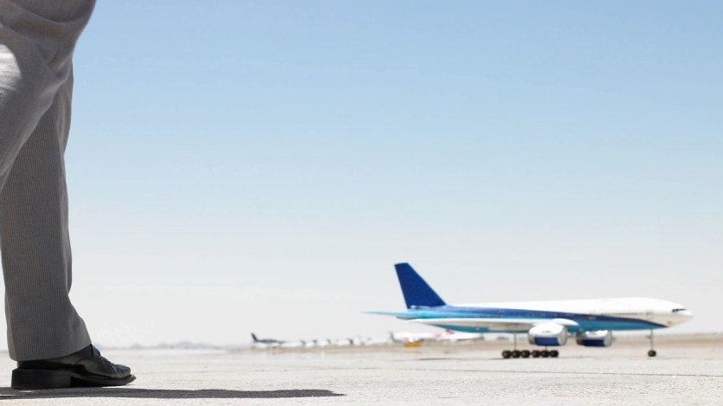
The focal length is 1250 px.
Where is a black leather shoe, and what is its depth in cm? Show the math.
Position in the image: (71, 371)
Edge pixels: (13, 374), (129, 369)
Size in the image = sqrt((129 - 13)**2 + (374 - 369)**2) = 116 px
Physical size ~ 28.0 cm
Distance from the camera = focal length * physical size / size in the image = 1250 * 28.0 / 116 = 301.7 cm
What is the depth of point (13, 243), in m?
2.970
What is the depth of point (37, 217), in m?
2.972
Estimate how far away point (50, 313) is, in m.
2.996
